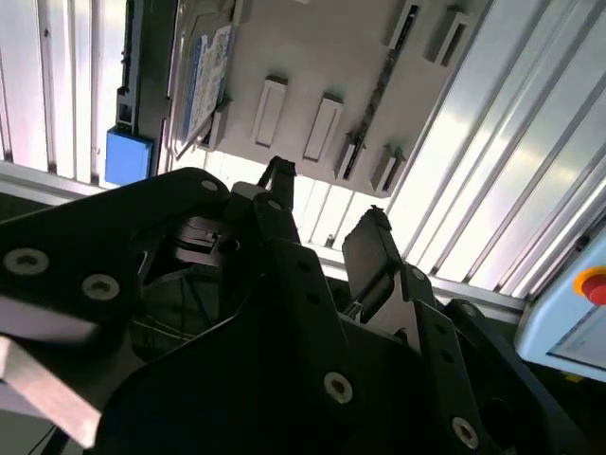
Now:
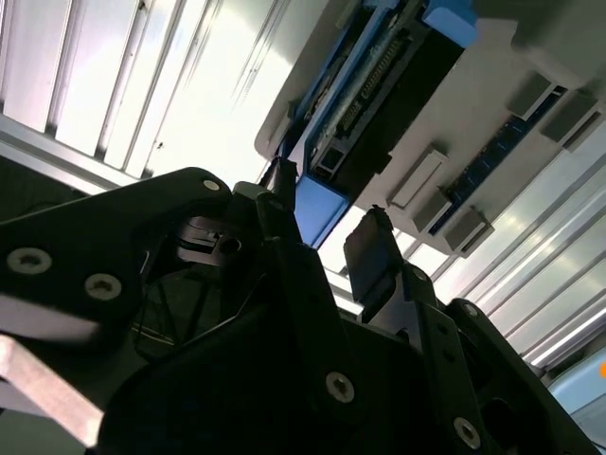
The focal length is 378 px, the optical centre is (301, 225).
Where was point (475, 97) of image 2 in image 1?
[349, 39]
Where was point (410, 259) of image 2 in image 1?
[349, 210]
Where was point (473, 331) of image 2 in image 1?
on the gripper
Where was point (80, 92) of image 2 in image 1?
[20, 119]
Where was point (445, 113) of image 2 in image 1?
[326, 61]
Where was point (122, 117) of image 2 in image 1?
[59, 132]
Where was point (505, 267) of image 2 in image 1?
[446, 200]
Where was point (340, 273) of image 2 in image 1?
hidden
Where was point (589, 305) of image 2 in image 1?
[550, 224]
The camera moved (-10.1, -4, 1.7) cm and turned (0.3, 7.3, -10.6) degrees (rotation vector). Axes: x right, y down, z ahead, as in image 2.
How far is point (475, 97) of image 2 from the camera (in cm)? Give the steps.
Same point in image 1: (349, 39)
Lens distortion: small
Corrected for the turn = (349, 39) rotated by (-0.3, -7.3, 10.6) degrees = (333, 51)
Shift in x = 333 − 475 = -142 px
Pixels from centre = 333 − 301 = 32 px
Depth = (focal length × move right − pixels from centre × move ahead) ÷ shift = (378 × (-10.1) − 32 × 1.7) ÷ (-142) = (-3817.8 − 54.4) ÷ (-142) = -3872.2 ÷ (-142) = 27.3 cm
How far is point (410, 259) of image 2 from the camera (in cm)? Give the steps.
Same point in image 1: (349, 210)
Lens distortion: small
Corrected for the turn = (349, 210) rotated by (-0.3, -7.3, 10.6) degrees = (303, 217)
Shift in x = 303 − 410 = -107 px
Pixels from centre = 303 − 301 = 2 px
Depth = (focal length × move right − pixels from centre × move ahead) ÷ shift = (378 × (-10.1) − 2 × 1.7) ÷ (-107) = (-3817.8 − 3.4) ÷ (-107) = -3821.2 ÷ (-107) = 35.7 cm
